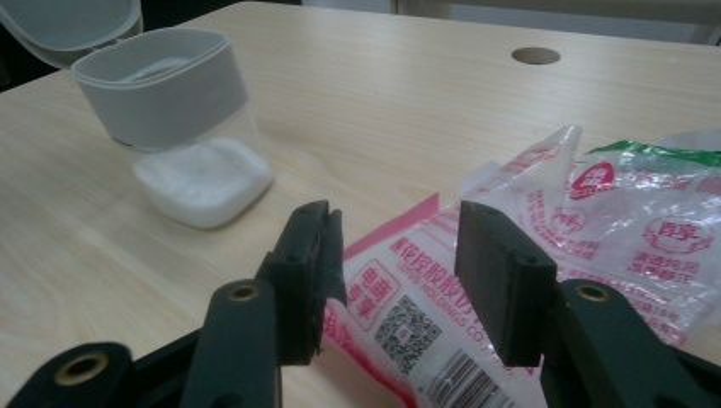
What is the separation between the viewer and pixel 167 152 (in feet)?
0.67

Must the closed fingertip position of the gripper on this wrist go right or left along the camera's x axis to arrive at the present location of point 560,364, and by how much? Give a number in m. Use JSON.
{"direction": "right", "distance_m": 0.027}

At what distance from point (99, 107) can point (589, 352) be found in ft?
0.76

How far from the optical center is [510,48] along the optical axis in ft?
1.37

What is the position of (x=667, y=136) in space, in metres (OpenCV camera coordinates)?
(0.231, -0.051, 0.276)

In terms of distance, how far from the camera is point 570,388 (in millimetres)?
64

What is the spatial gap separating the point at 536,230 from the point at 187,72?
18.3 centimetres

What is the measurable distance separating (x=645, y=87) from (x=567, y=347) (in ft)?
1.23

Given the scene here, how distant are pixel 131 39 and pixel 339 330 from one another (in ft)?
0.69

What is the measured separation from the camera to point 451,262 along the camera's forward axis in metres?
0.14

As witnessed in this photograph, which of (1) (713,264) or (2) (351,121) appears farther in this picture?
(2) (351,121)

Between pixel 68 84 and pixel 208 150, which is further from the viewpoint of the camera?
pixel 68 84

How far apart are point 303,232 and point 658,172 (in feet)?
0.56

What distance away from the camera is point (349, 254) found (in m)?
0.19

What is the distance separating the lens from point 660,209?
0.15 metres

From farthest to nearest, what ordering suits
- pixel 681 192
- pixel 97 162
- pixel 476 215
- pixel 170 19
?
pixel 170 19 → pixel 97 162 → pixel 681 192 → pixel 476 215

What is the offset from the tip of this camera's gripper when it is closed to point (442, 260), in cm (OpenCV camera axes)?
(2.4, 1.6, 3.3)

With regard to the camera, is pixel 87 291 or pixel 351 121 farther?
pixel 351 121

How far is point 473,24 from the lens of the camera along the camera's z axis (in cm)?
48.3

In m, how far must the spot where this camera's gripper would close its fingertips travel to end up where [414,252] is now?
0.05

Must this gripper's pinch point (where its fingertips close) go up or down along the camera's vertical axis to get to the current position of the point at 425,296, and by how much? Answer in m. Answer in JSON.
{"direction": "down", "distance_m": 0.028}

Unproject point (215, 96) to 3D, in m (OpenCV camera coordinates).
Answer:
(-0.079, -0.059, 0.200)

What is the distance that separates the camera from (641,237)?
0.479ft

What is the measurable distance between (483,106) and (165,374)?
0.33 m

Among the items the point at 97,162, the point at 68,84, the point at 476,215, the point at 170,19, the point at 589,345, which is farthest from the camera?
the point at 170,19

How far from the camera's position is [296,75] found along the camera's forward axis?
41.4cm

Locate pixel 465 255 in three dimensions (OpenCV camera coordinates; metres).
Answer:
(0.028, 0.014, 0.097)
